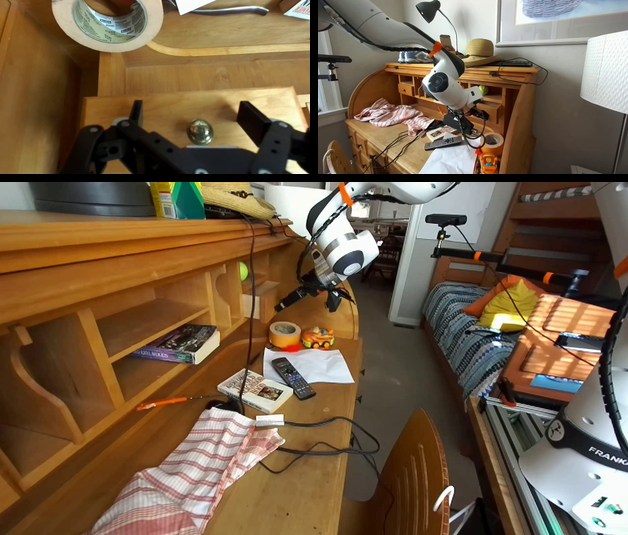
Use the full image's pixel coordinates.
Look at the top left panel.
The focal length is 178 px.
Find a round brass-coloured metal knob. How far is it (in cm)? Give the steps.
Location: (200, 132)
Opposite edges: (186, 130), (213, 133)
Span in pixels = √((213 − 186)² + (133 − 130)²) = 27 px
Physical span ≈ 2.3 cm
Distance = focal length × physical span / span in pixels = 178 × 2.3 / 27 = 15.2 cm
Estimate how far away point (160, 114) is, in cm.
17.0
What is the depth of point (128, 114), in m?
0.169
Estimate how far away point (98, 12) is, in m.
0.244
